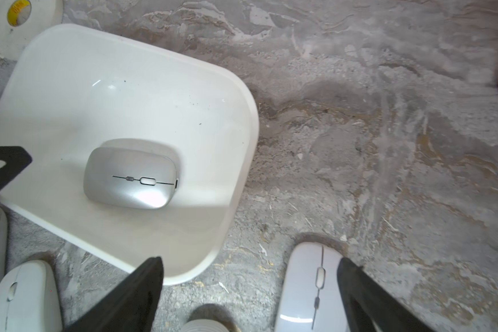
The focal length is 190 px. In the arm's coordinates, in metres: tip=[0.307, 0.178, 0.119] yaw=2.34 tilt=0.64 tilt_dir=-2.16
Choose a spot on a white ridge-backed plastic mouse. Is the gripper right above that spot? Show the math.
White ridge-backed plastic mouse: at (25, 306)
Going straight down, the gripper lands at: (266, 227)
Error right in the picture ≈ -0.240 m
Error up in the picture ≈ -0.075 m
Picture right, in the arm's axes = (cos(yaw), sin(yaw)) = (cos(2.34), sin(2.34)) = (-0.696, 0.718)
Picture up, in the arm's axes = (-sin(yaw), cos(yaw)) = (-0.718, -0.696)
Move = error right * picture right + error up * picture up = -0.240 * (-0.696, 0.718) + (-0.075) * (-0.718, -0.696) = (0.221, -0.120) m
New position = tip + move = (0.307, 0.178) + (0.221, -0.120) = (0.528, 0.058) m
Distance to move = sqrt(0.221^2 + (-0.120)^2) = 0.251 m
Lined up (within 0.02 m)? 0.251 >= 0.02, so no
